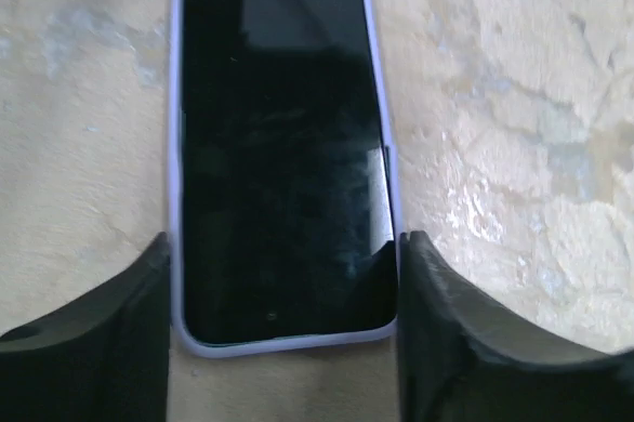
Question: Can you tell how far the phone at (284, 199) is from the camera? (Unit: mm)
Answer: 161 millimetres

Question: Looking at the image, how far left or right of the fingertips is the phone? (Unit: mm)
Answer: left 7 millimetres

